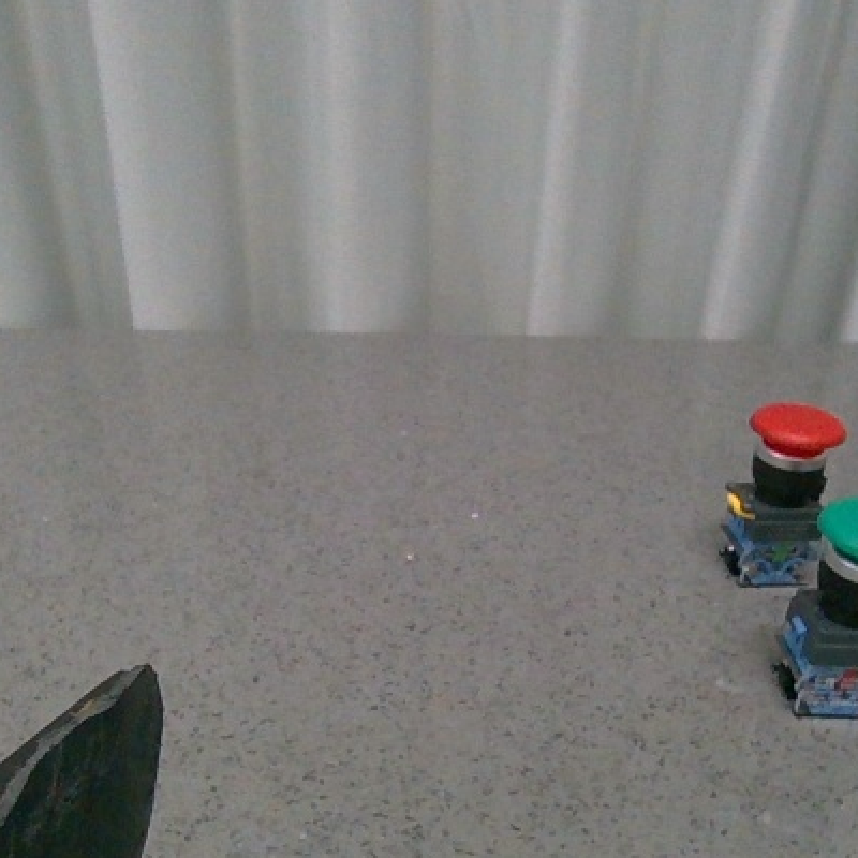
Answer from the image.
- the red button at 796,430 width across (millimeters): 36
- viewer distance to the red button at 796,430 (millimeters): 350
